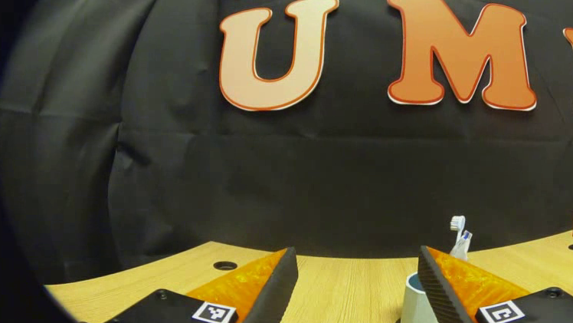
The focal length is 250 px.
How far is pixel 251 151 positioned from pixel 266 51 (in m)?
0.266

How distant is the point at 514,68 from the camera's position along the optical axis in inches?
12.67

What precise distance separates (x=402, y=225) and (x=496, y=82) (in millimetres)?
425

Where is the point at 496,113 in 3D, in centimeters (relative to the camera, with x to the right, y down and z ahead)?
(43.8, -11.3, 36.9)

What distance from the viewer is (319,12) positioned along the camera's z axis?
462 millimetres

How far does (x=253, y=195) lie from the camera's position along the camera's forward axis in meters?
0.598

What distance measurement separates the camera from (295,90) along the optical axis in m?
0.502

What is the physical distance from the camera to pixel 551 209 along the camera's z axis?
335mm

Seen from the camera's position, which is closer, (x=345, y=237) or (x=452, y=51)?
(x=452, y=51)

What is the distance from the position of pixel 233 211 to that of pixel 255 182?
11.8cm

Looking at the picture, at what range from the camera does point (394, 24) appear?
1.337ft

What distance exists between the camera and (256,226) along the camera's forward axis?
611 mm

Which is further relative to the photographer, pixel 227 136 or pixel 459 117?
pixel 227 136

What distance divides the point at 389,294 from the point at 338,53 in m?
0.570

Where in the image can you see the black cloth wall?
(357,172)

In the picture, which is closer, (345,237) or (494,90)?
(494,90)

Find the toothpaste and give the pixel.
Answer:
[463, 242]

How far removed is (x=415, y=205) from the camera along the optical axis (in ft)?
1.541

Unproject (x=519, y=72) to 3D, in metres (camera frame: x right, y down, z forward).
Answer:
(0.493, -0.224, 0.317)
